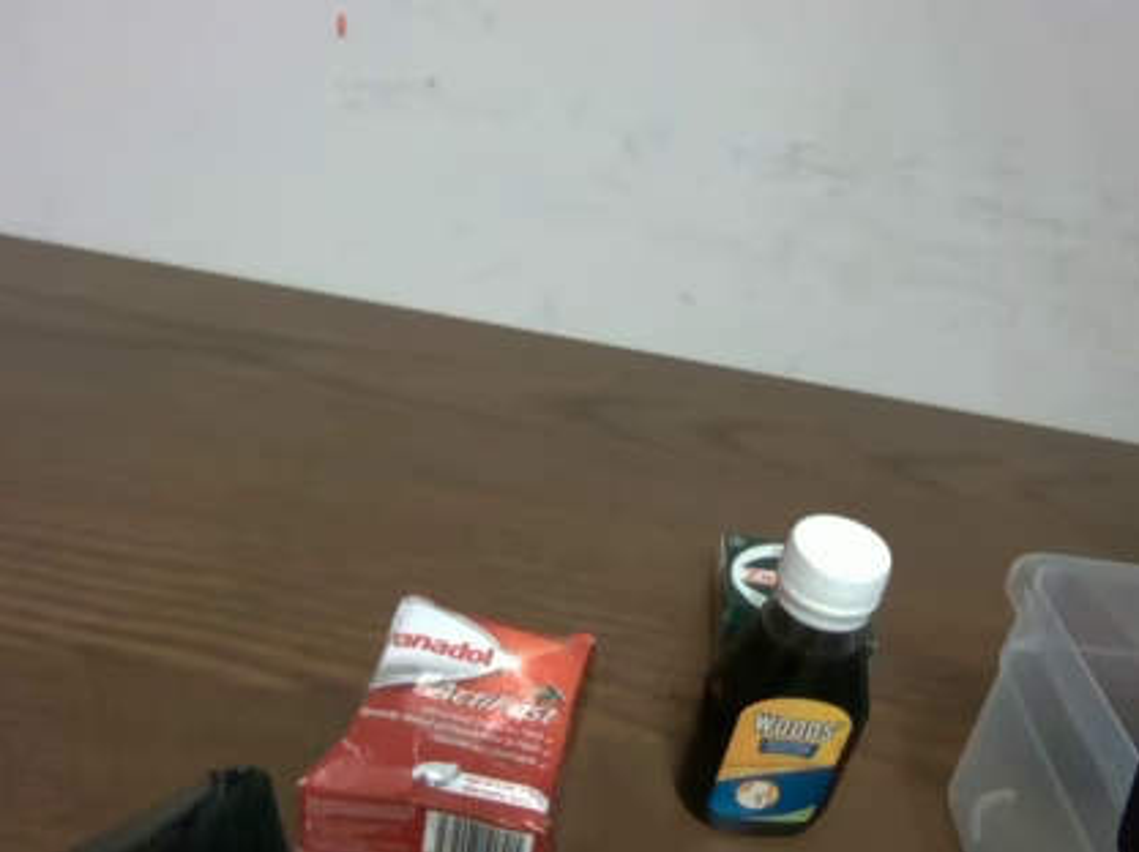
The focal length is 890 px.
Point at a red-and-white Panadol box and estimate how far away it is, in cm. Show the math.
Location: (430, 790)
Endpoints: (350, 725), (561, 769)
Size in the image = √((561 - 350)² + (769 - 725)²) = 216 px
Physical size ≈ 6.2 cm
Depth = focal length · physical size / size in the image = 890 · 6.2 / 216 = 25.5 cm
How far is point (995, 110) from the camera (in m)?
0.519
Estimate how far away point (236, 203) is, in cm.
55.5
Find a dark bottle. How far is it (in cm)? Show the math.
Location: (788, 684)
Endpoints: (725, 646), (866, 713)
Size in the image = √((866 - 725)² + (713 - 646)²) = 156 px
Physical size ≈ 4.7 cm
Depth = focal length · physical size / size in the image = 890 · 4.7 / 156 = 26.8 cm
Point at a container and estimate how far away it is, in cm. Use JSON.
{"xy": [1077, 714], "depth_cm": 24.5}
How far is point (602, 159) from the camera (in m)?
0.537
